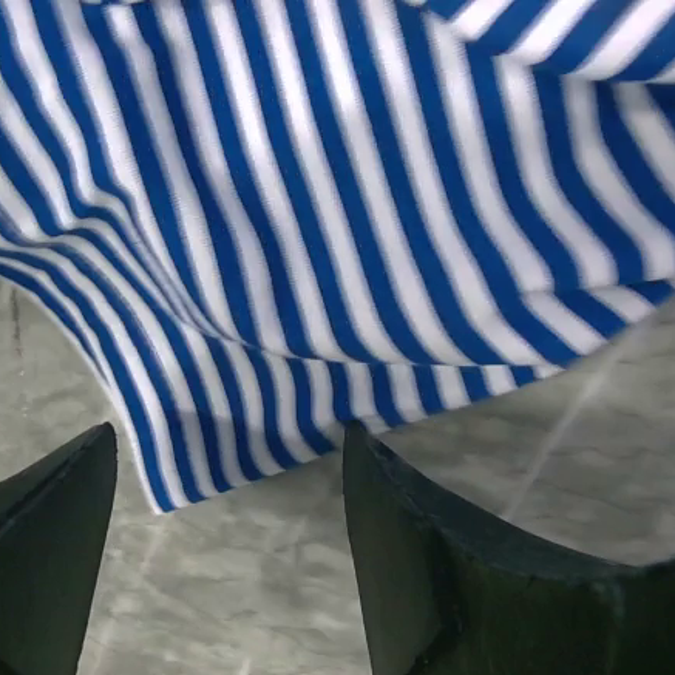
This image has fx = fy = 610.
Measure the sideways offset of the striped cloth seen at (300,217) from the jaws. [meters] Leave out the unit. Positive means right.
0.016
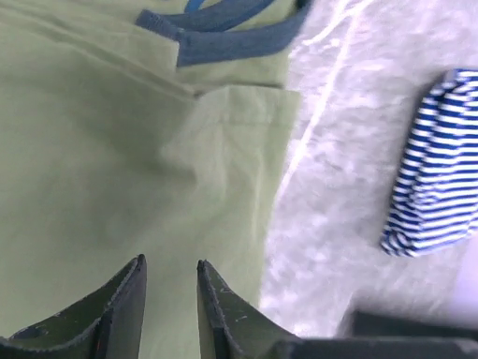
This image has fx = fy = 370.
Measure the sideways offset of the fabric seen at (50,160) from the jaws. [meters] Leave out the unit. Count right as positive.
-0.064
